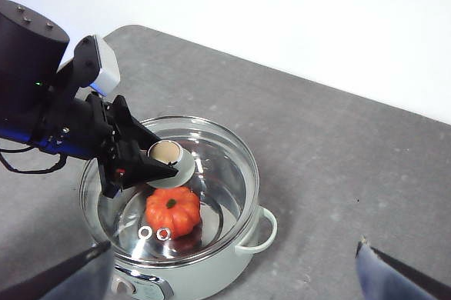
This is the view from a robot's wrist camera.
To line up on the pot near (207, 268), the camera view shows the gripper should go down.
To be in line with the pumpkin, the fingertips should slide nine centimetres left.
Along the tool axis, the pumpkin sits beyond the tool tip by thirty-two centimetres.
